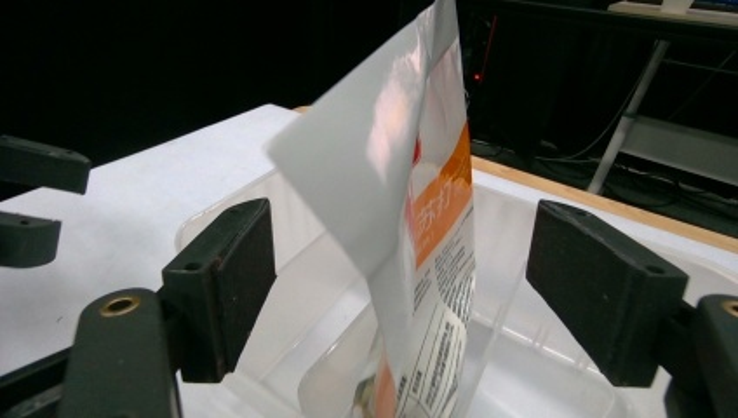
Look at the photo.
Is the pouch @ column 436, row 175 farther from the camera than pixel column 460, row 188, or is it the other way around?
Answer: Pixel column 460, row 188.
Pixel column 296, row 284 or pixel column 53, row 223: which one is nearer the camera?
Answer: Pixel column 53, row 223.
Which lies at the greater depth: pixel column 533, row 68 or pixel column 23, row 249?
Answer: Pixel column 533, row 68.
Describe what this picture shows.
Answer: A white and orange plastic package stands between the black fingers of a gripper, over a clear plastic bin on a white table.
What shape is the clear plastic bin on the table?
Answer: It is roughly rectangular with rounded corners.
